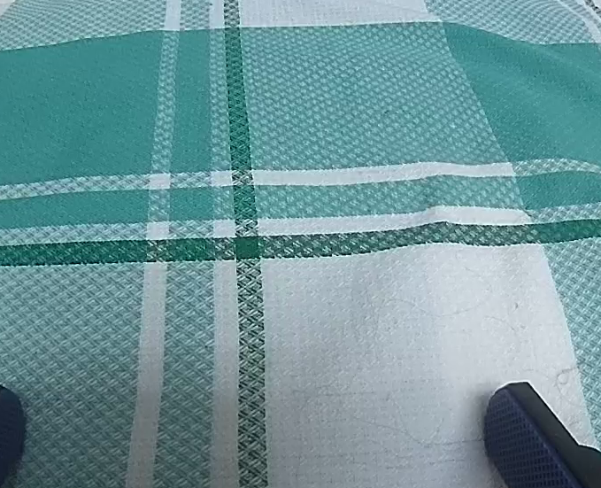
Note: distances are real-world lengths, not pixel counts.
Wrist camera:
The straight-line distance between point <235, 391> and point <38, 188> is 8.2 cm.
The straight-line distance between point <395, 160> and point <97, 228> is 8.5 cm.
The straight-line distance between point <93, 123> and point <371, 244> is 9.2 cm.
In this image, the depth of point <235, 391> is roughly 11.3 cm.
Checking point <395, 160> against point <263, 476>, the farther from the camera turns out to be point <395, 160>.
Looking through the camera, point <97, 228> is about 13.5 cm away.
Measured from the camera, point <38, 188> is 14.2 cm away.
